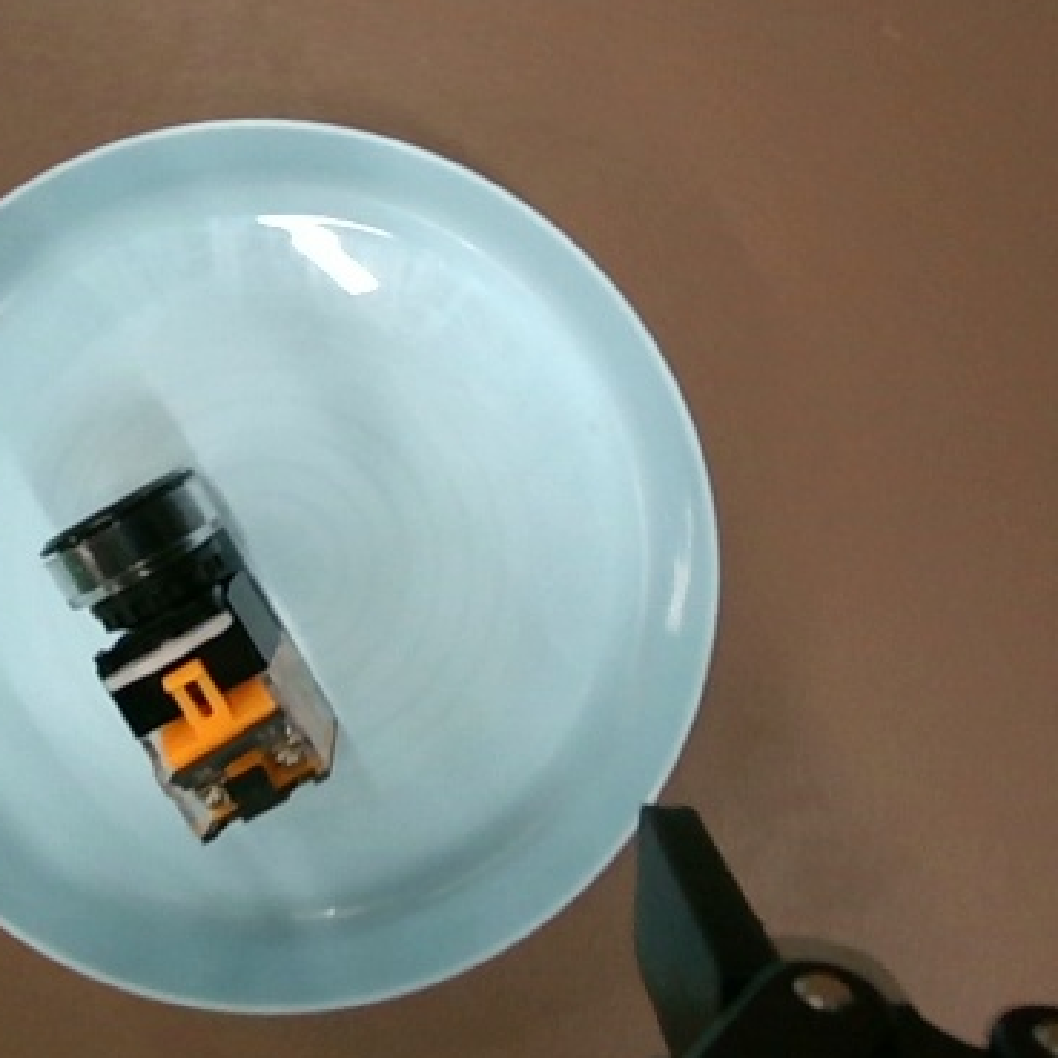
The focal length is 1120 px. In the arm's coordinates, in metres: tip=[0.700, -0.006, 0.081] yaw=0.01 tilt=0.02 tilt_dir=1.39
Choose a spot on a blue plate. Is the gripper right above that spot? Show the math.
Blue plate: pixel (437, 425)
Spot straight below the gripper: (325, 744)
Offset right in the image ~ 0.025 m
Offset up in the image ~ 0.061 m
Image right, in the arm's axes = (cos(yaw), sin(yaw)) = (cos(0.01), sin(0.01)) = (1.000, 0.010)
Image up, in the arm's axes = (-sin(yaw), cos(yaw)) = (-0.010, 1.000)
Move = offset right * image right + offset up * image up = 0.025 * (1.000, 0.010) + 0.061 * (-0.010, 1.000) = (0.024, 0.061) m
Target = tip + move = (0.700, -0.006) + (0.024, 0.061) = (0.724, 0.055) m
Distance to move = sqrt(0.024**2 + 0.061**2) = 0.066 m
Lined up (within 0.02 m)? 0.066 >= 0.02, so no
